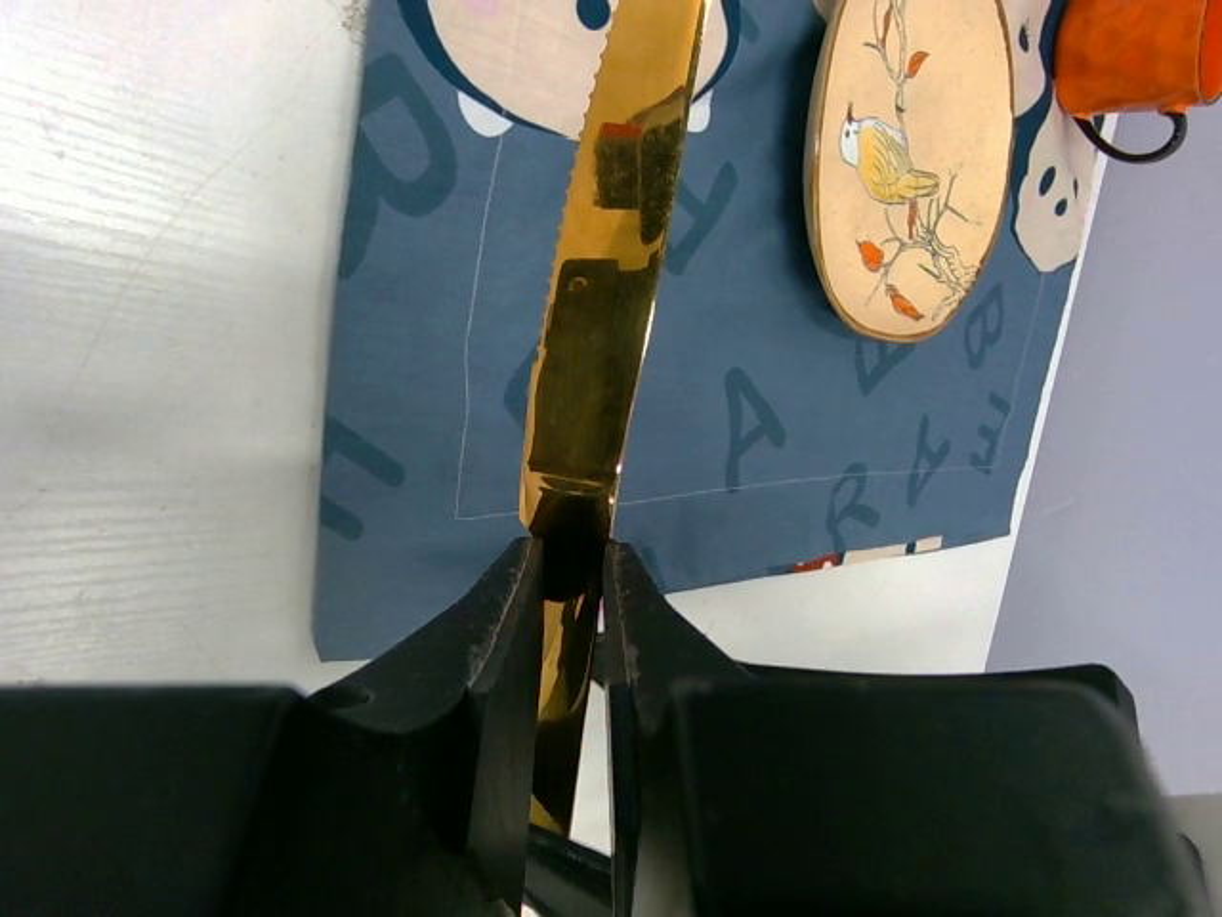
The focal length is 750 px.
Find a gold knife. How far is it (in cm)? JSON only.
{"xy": [631, 144], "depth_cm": 12.1}
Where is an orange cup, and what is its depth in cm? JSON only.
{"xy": [1131, 56], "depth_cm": 46.8}
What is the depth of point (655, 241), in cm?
12.4
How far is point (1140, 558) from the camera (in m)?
0.635
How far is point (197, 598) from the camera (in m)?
0.224
